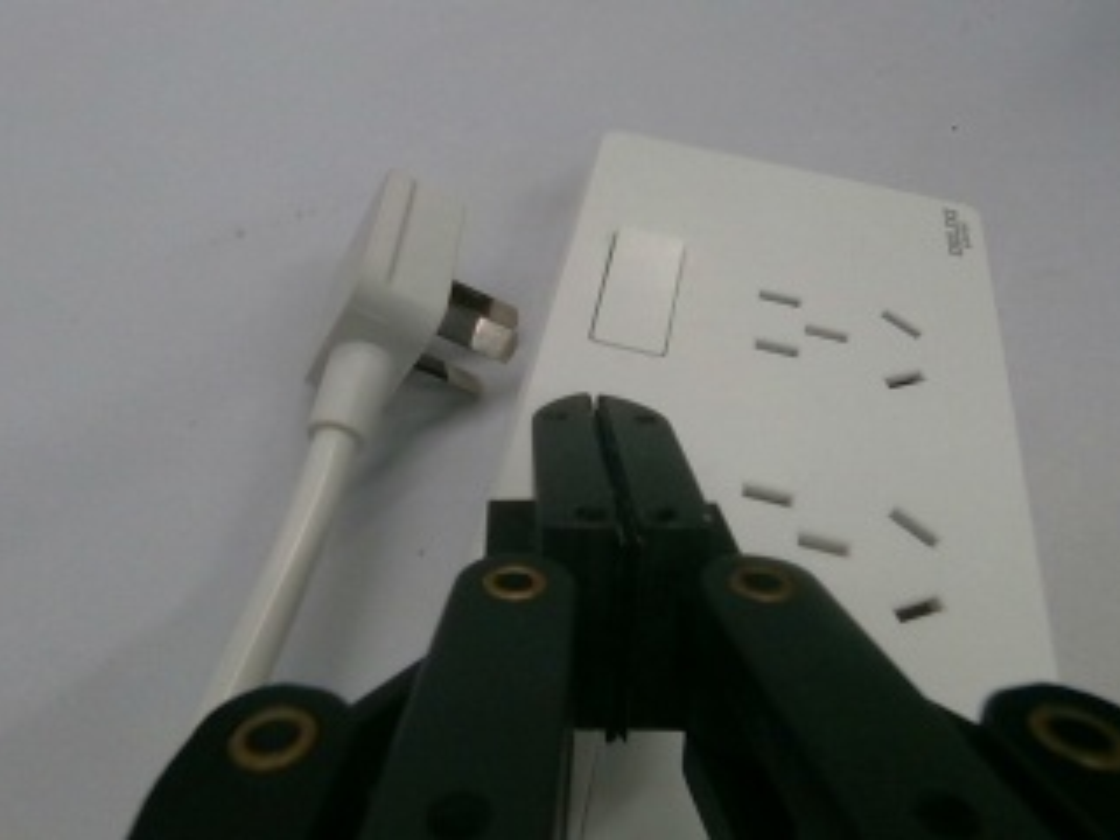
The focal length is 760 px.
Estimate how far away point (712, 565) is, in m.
0.07
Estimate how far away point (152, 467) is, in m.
0.14
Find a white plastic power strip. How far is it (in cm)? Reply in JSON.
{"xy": [775, 302], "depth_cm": 14.4}
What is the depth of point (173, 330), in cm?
16.1
